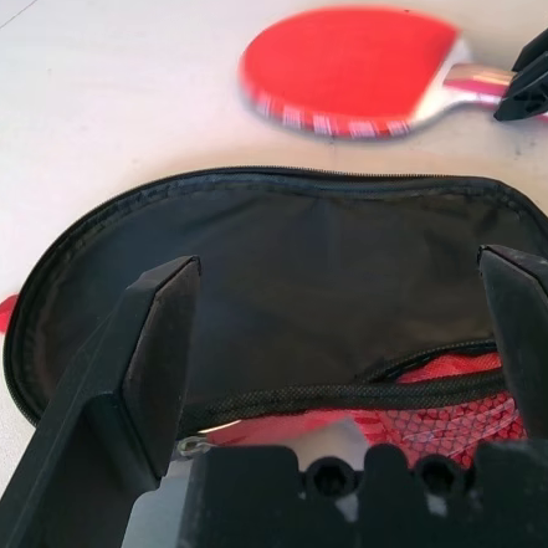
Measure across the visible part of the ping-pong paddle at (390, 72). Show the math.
Actual size ~ 19.2 cm
Opposite edges: (240, 72), (506, 72)
Size in pixels = 506 - 240 = 266 px
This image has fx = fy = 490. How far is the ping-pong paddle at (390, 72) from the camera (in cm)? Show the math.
Distance = focal length * actual size / size in pixels = 490 * 19.2 / 266 = 35.4 cm
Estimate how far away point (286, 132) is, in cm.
33.7
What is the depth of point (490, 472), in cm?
6.1
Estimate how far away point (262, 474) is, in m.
0.06
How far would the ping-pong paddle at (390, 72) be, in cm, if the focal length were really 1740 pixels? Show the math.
Distance = focal length * actual size / size in pixels = 1740 * 19.2 / 266 = 125.6 cm
